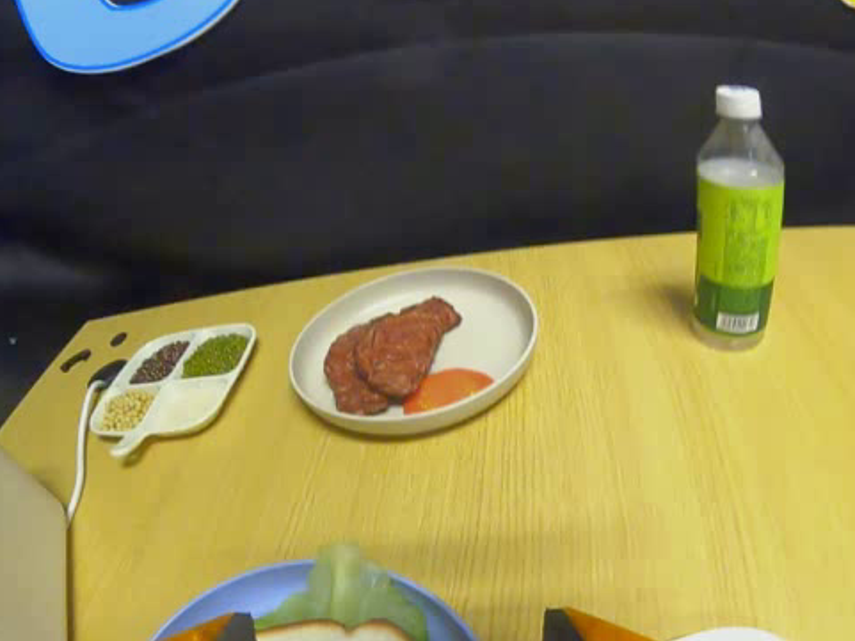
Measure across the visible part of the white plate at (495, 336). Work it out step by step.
Real size ≈ 20.8 cm
Edges: (291, 382), (538, 321)
Size in pixels = sqrt((538 - 291)^2 + (382 - 321)^2) = 254 px
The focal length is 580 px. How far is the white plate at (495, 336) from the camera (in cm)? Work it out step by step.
Distance = focal length * real size / size in pixels = 580 * 20.8 / 254 = 47.5 cm
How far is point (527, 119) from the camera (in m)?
0.53
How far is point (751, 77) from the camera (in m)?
0.45
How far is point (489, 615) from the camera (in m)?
0.29
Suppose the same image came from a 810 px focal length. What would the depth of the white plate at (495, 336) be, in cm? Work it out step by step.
Distance = focal length * real size / size in pixels = 810 * 20.8 / 254 = 66.3 cm
